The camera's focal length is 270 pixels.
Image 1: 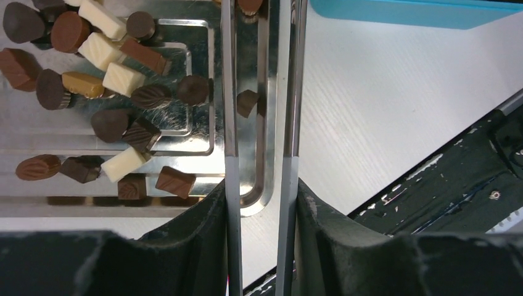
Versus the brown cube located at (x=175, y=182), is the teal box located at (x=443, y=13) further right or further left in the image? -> right
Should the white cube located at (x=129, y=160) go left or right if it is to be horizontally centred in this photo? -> right
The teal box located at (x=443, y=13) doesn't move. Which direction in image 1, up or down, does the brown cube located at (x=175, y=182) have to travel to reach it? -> up
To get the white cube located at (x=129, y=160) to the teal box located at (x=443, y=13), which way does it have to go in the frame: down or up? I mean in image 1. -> up
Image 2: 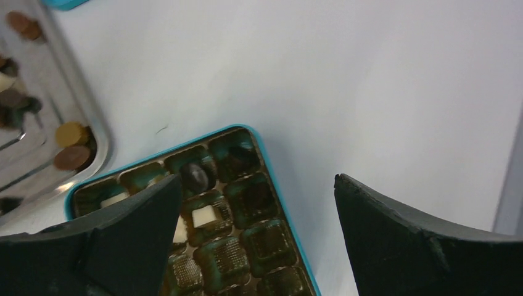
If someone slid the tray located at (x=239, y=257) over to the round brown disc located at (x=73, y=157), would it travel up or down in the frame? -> up
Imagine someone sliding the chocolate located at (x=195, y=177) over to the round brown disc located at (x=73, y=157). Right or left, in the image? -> left
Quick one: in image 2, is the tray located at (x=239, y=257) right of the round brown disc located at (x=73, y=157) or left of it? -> right
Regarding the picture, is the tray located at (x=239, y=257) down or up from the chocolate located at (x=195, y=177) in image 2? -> down
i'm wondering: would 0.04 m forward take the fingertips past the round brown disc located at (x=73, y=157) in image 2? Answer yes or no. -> no
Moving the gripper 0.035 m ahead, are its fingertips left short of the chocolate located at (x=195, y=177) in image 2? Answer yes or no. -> yes
